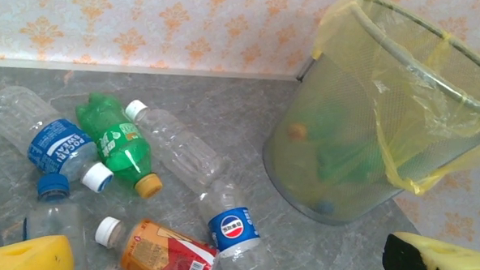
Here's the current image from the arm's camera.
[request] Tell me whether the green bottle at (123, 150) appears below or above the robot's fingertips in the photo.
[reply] above
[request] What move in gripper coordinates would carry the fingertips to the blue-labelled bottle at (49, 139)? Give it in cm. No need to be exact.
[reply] left 20 centimeters / down 9 centimeters / forward 24 centimeters
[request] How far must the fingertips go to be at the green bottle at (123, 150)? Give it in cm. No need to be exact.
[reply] roughly 32 centimeters
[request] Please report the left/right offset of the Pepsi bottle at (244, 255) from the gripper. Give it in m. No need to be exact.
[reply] right 0.02 meters
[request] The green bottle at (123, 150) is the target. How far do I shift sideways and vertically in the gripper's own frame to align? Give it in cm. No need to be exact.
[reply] left 13 centimeters / down 12 centimeters
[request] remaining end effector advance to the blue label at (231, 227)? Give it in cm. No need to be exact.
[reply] roughly 22 centimeters
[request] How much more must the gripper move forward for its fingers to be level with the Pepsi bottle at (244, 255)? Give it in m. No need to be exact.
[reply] roughly 0.20 meters
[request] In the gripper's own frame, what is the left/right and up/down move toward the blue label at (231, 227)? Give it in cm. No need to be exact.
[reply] right 1 centimeter / down 19 centimeters
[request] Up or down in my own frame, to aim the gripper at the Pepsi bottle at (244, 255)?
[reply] down
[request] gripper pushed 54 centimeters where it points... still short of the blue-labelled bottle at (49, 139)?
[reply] nope
